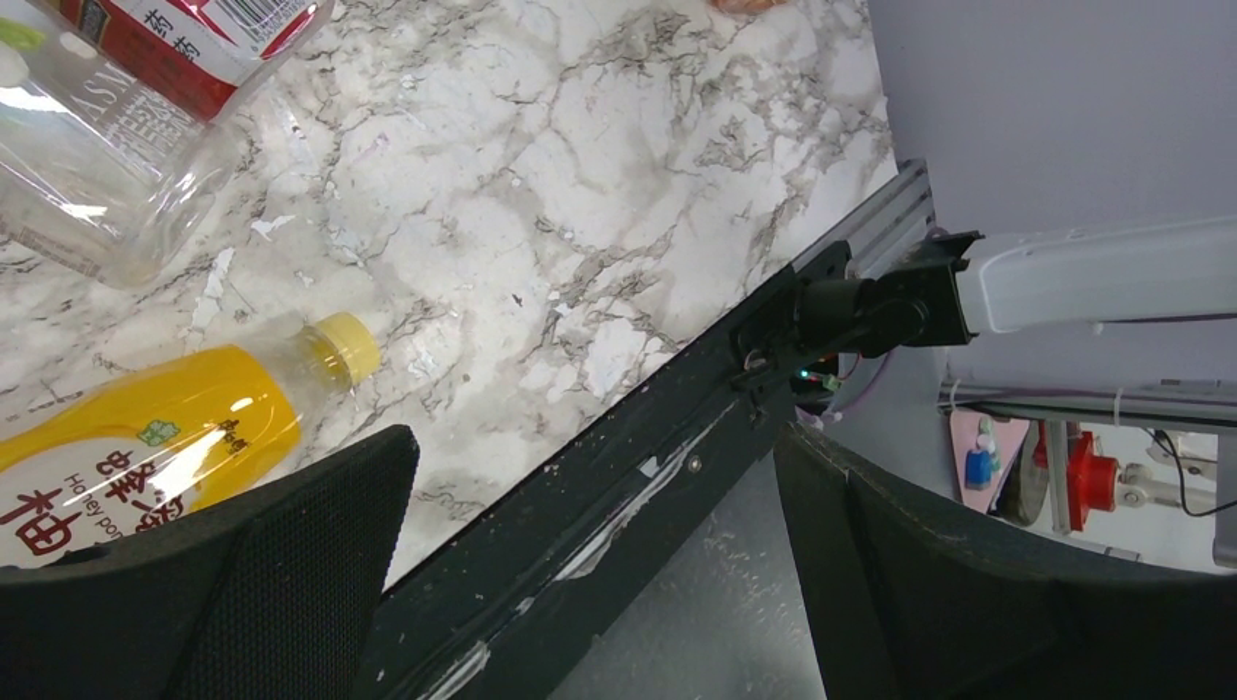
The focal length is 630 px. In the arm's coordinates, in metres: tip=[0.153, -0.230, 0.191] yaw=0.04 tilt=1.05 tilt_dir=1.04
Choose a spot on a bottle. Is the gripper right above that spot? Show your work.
Bottle: at (178, 433)
Going straight down, the gripper lands at: (345, 389)
Gap right in the picture ≈ -0.061 m
Gap up in the picture ≈ -0.009 m
Picture right, in the arm's axes = (cos(yaw), sin(yaw)) = (cos(0.04), sin(0.04)) = (0.999, 0.040)
Picture up, in the arm's axes = (-sin(yaw), cos(yaw)) = (-0.040, 0.999)
Move = gap right × picture right + gap up × picture up = -0.061 × (0.999, 0.040) + (-0.009) × (-0.040, 0.999) = (-0.061, -0.011) m
Goal = tip + move = (0.153, -0.230) + (-0.061, -0.011) = (0.092, -0.241) m
Distance to move = √((-0.061)² + (-0.011)²) = 0.062 m
Lined up (within 0.02 m)? 0.062 ≥ 0.02, so no
